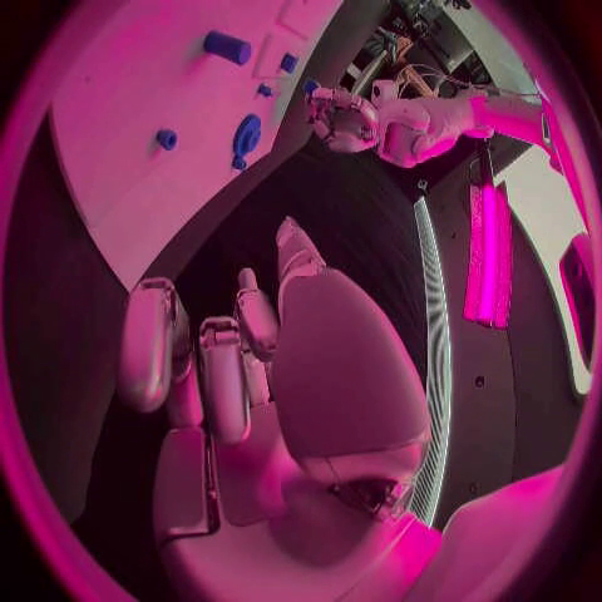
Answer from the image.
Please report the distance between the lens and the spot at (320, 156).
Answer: about 1.30 metres
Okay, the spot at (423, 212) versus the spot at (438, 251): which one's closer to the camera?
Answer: the spot at (438, 251)
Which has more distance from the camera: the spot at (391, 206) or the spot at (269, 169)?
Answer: the spot at (391, 206)
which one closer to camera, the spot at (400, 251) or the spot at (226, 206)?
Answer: the spot at (226, 206)
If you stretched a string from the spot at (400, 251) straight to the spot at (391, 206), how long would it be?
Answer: about 0.59 metres
